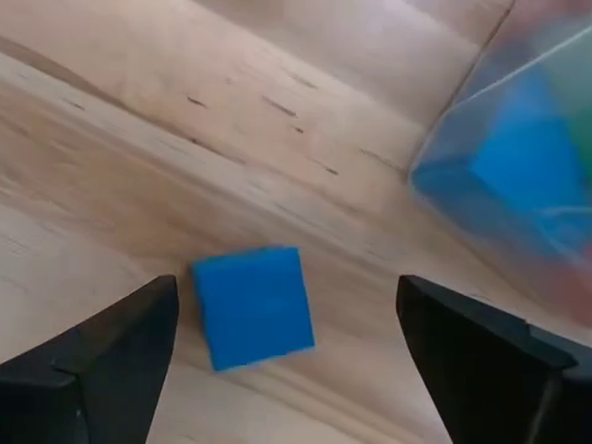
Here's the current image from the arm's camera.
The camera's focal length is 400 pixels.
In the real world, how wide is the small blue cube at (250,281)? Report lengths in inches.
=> 1.2 inches
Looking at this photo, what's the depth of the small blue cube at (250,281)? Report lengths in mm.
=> 112 millimeters
